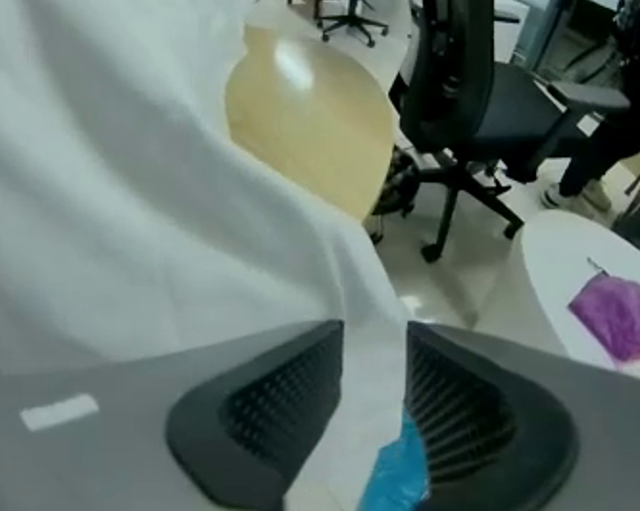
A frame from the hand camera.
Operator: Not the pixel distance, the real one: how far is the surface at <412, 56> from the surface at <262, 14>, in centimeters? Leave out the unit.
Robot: 272.9
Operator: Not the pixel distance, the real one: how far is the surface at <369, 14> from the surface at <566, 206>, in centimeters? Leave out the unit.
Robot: 241.7
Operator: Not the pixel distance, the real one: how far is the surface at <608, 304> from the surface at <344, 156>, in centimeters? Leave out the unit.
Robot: 53.2
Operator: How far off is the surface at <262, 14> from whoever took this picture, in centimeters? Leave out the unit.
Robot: 232.3
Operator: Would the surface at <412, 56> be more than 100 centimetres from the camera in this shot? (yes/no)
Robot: no
